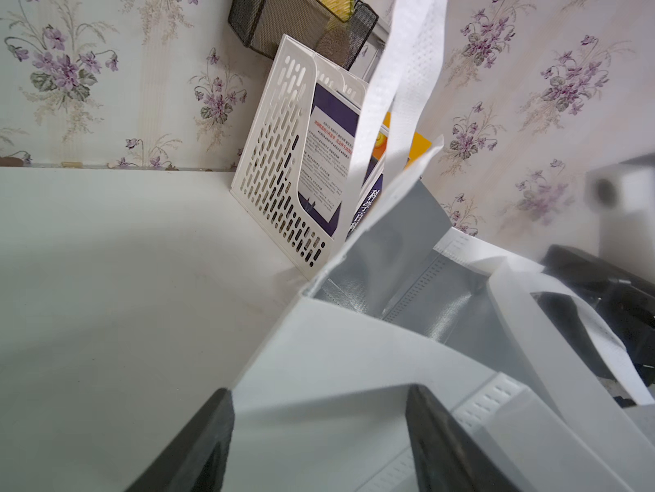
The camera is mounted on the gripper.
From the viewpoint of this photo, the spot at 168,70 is 17.9 inches away.
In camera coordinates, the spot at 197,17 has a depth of 17.3 inches.
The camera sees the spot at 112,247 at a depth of 13.7 inches.
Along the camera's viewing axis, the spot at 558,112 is 24.6 inches out.
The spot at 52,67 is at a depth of 14.1 inches.
